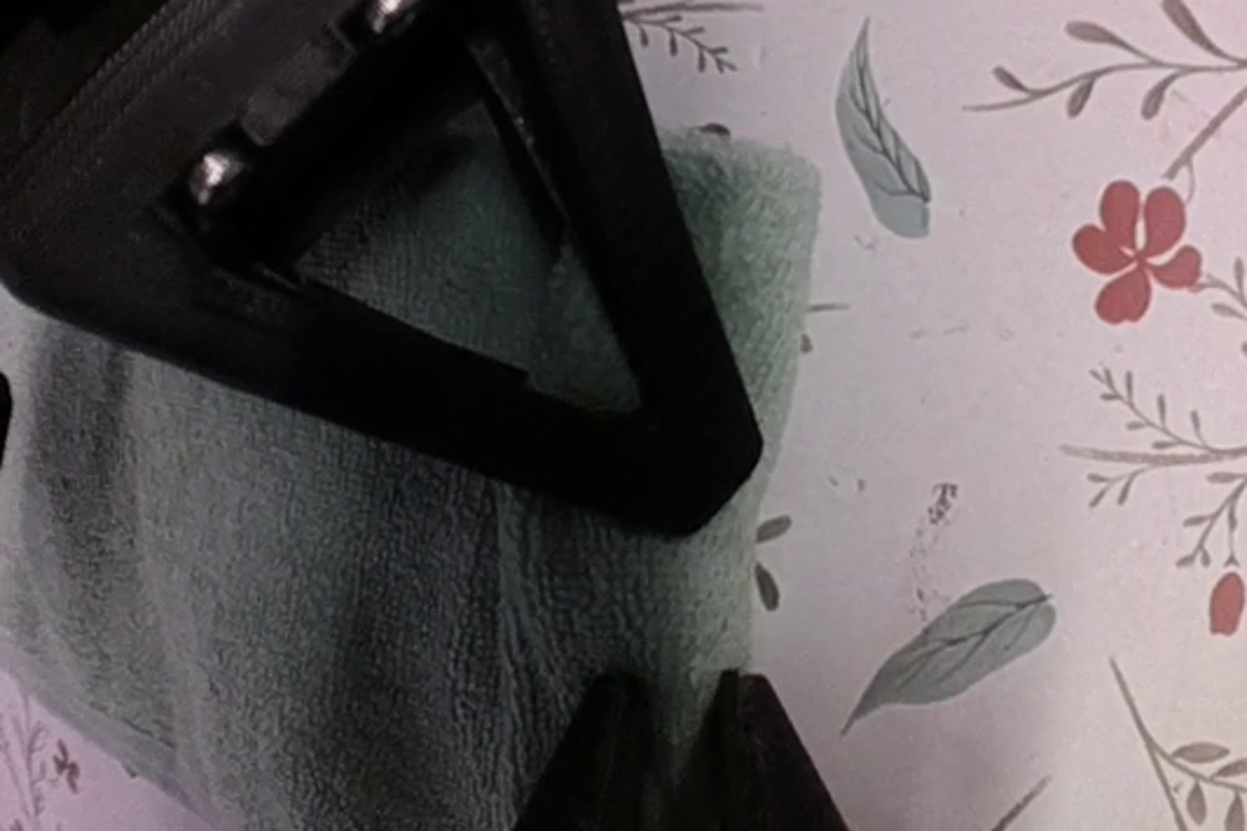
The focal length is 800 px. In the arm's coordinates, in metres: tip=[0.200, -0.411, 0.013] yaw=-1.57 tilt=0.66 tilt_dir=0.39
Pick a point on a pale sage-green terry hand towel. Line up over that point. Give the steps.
Pale sage-green terry hand towel: at (288, 642)
Where the gripper would land: (681, 706)
Offset right in the picture: about -0.062 m
Offset up in the picture: about 0.001 m
Picture right, in the arm's axes = (cos(yaw), sin(yaw)) = (cos(-1.57), sin(-1.57)) = (0.001, -1.000)
Picture up, in the arm's axes = (-sin(yaw), cos(yaw)) = (1.000, 0.001)
Move = offset right * picture right + offset up * picture up = -0.062 * (0.001, -1.000) + 0.001 * (1.000, 0.001) = (0.001, 0.062) m
New position = tip + move = (0.200, -0.411) + (0.001, 0.062) = (0.201, -0.349) m
Length of the move = sqrt(0.001^2 + 0.062^2) = 0.062 m
Lined up to begin with (within 0.02 m)? 0.062 >= 0.02, so no
